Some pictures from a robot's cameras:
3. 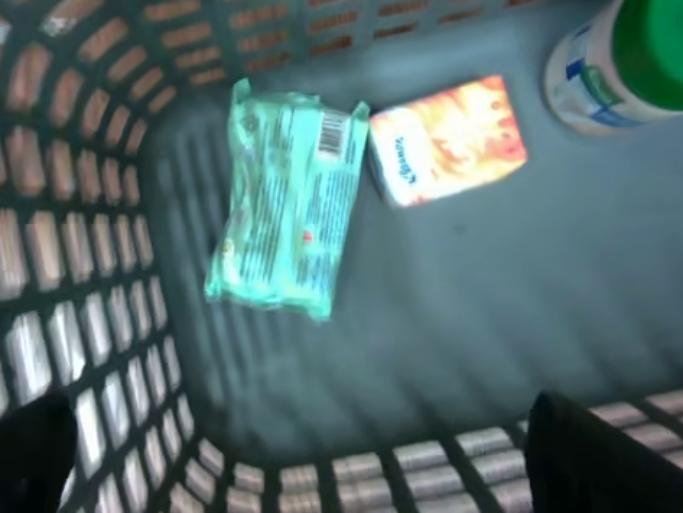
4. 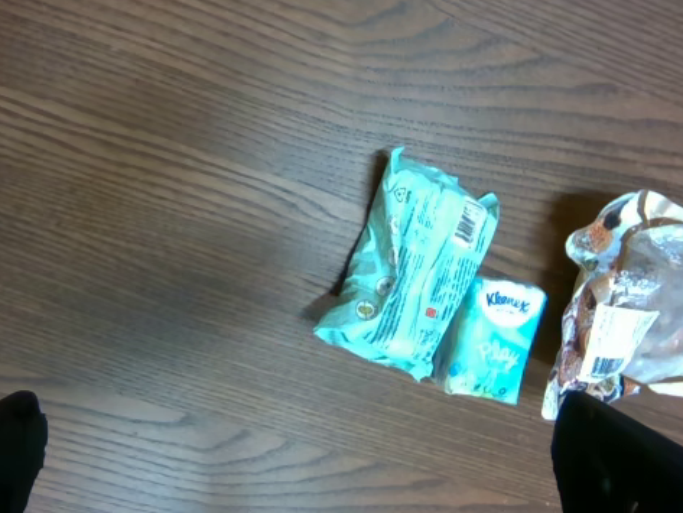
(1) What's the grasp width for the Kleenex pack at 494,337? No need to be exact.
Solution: 0.05 meters
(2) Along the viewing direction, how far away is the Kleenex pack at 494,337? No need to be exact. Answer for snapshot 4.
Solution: 0.27 meters
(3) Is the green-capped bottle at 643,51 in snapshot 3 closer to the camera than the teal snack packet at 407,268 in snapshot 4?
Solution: Yes
